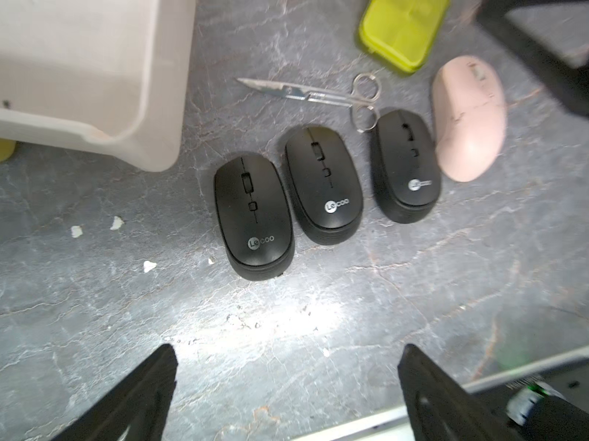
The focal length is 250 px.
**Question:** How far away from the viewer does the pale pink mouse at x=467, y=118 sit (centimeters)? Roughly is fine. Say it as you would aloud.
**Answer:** twenty-three centimetres

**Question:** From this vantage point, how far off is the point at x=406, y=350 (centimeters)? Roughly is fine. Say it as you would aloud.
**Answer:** nine centimetres

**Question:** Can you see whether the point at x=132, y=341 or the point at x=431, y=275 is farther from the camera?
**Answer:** the point at x=431, y=275

